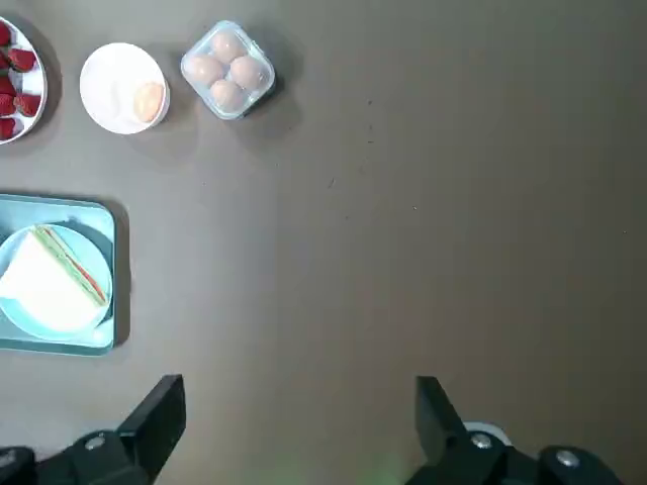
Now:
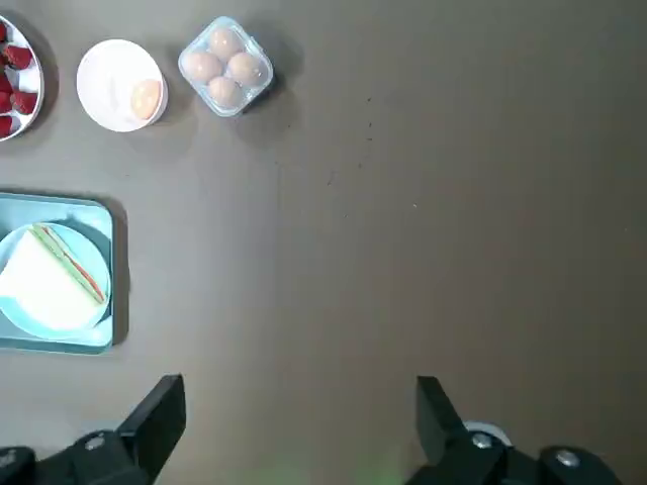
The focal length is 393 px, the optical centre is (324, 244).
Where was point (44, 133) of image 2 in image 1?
[47, 136]
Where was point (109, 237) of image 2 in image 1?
[111, 239]
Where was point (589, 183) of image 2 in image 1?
[588, 186]
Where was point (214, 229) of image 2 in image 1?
[216, 231]
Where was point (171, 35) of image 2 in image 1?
[174, 39]
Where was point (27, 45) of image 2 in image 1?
[31, 48]
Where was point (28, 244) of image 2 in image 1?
[30, 245]
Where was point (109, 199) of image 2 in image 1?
[111, 201]
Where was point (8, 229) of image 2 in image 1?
[11, 231]
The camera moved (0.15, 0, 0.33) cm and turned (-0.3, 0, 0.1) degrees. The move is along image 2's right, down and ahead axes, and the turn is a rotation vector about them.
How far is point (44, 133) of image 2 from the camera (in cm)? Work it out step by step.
In image 1: (47, 136)
Lens distortion: small
Corrected for the turn = (47, 136) rotated by (0.3, 0, -0.1) degrees = (46, 134)
Parallax in x = 46 - 44 = 2 px, too small to triangulate
Estimated depth ≈ 58.4 cm
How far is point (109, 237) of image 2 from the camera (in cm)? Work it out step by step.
In image 1: (111, 239)
Lens distortion: small
Corrected for the turn = (111, 239) rotated by (0.3, 0, -0.1) degrees = (111, 237)
Parallax in x = 111 - 109 = 2 px, too small to triangulate
Estimated depth ≈ 60.3 cm
